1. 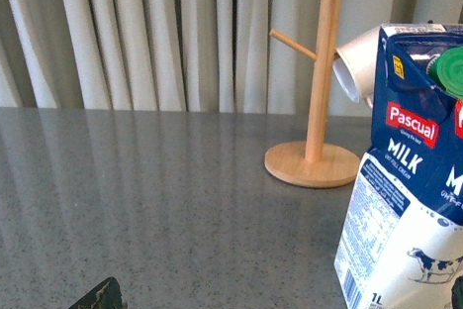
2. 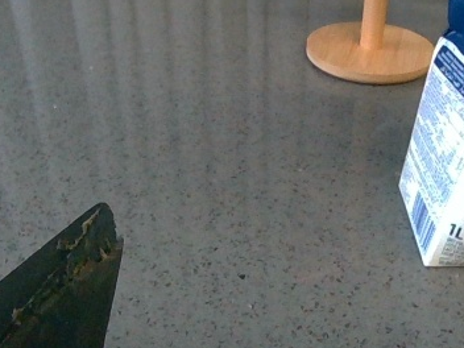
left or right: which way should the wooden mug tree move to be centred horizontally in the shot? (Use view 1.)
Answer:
Left
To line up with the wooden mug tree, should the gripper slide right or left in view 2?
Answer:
Right
